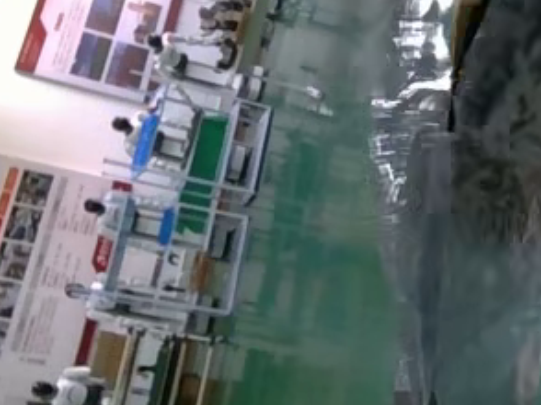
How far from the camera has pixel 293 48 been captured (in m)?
6.942

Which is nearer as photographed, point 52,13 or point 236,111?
point 236,111

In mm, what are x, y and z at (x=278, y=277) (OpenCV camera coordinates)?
(77, 546, 5467)

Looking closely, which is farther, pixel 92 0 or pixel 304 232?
pixel 92 0

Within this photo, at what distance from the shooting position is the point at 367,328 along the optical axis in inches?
138.17

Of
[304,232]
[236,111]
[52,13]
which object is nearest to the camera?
[304,232]

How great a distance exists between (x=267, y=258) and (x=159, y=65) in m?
2.543

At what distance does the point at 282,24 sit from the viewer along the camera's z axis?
7.741 m

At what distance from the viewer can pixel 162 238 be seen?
704.3cm

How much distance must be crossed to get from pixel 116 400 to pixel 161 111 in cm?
259.2

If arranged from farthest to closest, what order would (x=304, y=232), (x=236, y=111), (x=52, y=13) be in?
(x=52, y=13)
(x=236, y=111)
(x=304, y=232)

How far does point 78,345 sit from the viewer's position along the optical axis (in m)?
7.753

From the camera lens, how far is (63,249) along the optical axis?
7839 mm

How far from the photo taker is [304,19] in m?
6.743

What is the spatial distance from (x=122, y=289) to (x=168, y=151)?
135.3 cm

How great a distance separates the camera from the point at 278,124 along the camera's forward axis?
6.838m

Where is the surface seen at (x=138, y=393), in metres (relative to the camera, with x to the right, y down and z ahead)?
(-1.118, 1.654, 6.695)

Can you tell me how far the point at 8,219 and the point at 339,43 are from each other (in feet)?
13.792

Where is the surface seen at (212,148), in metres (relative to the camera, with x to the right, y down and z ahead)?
(-0.529, -0.522, 7.012)

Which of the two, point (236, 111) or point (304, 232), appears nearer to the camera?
point (304, 232)

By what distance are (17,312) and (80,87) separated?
2383 mm

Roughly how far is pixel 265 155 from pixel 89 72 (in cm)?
236.2

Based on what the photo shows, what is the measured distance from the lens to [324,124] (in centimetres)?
515.7
